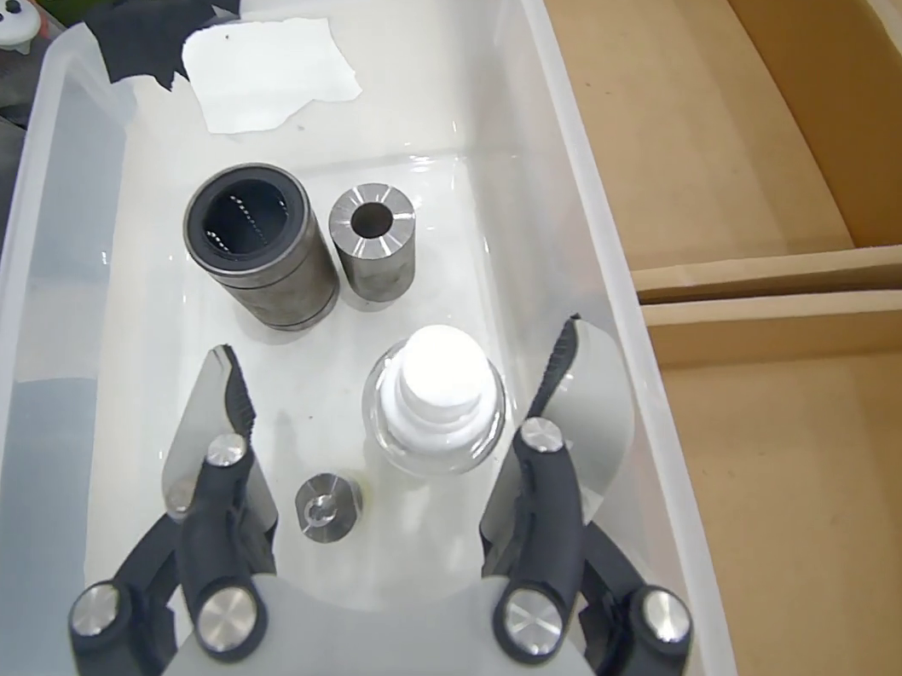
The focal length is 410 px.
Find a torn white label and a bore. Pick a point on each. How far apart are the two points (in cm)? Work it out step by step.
Torn white label: pixel (268, 80), depth ≈ 18.7 cm
Bore: pixel (372, 219), depth ≈ 18.4 cm
Difference in the image plane ≈ 8.3 cm
Depth difference = 18.7 − 18.4 = 0.3 cm
Distance = √(difference in the image plane² + depth difference²) = √(8.3² + 0.3²) = 8.3 cm
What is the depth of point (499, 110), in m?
0.19
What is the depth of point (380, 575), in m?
0.18
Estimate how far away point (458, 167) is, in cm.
24.1
